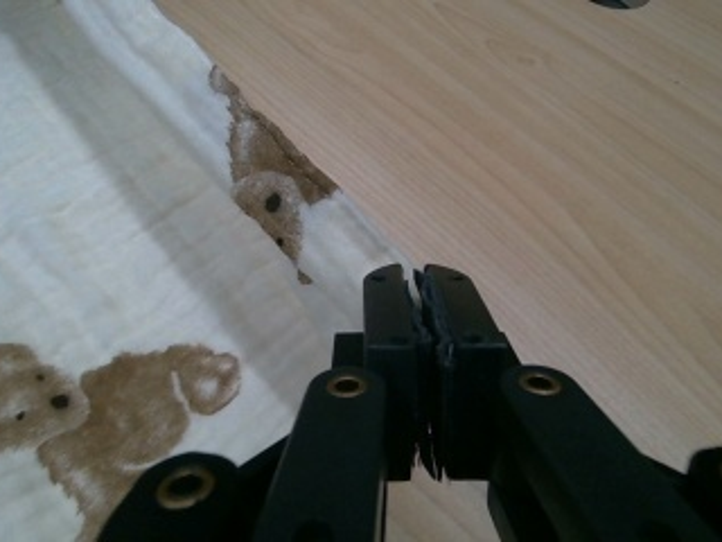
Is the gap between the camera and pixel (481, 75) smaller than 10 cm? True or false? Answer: False
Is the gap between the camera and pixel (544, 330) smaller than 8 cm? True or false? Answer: False
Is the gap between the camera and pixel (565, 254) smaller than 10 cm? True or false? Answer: False
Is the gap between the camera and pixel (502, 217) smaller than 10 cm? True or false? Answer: False
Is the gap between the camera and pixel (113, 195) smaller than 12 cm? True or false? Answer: False
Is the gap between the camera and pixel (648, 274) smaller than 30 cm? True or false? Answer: True
